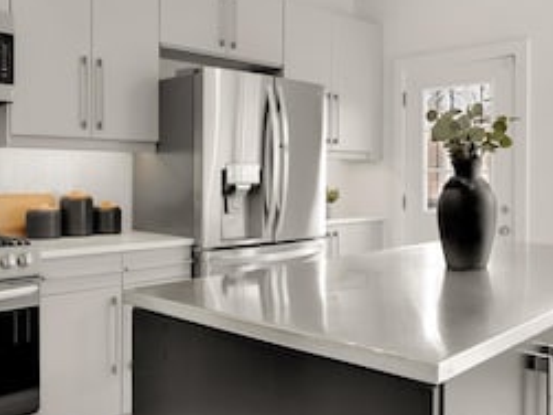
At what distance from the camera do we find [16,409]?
9.26 ft

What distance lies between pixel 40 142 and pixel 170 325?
1.88 metres

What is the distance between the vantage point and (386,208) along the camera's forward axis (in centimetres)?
484

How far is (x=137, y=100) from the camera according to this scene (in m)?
3.50

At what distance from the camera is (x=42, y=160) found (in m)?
3.53

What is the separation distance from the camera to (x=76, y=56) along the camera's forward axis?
10.7 feet

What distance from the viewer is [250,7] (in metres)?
3.94

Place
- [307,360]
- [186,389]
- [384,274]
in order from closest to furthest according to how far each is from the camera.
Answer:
[307,360]
[186,389]
[384,274]

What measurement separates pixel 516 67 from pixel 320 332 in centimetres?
332

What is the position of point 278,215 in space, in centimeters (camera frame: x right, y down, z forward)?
(3, 4, 373)

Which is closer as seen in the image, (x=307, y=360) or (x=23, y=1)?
(x=307, y=360)

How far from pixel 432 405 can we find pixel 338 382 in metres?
0.21

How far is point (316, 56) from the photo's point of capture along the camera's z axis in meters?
4.35

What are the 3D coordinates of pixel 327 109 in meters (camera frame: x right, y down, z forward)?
(0.36, -0.68, 4.41)

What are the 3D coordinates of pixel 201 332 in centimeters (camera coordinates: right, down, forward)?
(-17, 29, 157)

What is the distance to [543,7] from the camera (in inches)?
152

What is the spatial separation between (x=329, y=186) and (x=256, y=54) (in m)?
1.39

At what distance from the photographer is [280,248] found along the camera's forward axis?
3777 millimetres

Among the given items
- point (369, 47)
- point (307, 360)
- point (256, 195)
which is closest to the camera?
point (307, 360)

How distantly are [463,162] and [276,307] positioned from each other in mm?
884

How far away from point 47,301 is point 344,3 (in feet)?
10.7

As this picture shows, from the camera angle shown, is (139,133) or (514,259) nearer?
(514,259)

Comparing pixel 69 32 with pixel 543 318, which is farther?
pixel 69 32
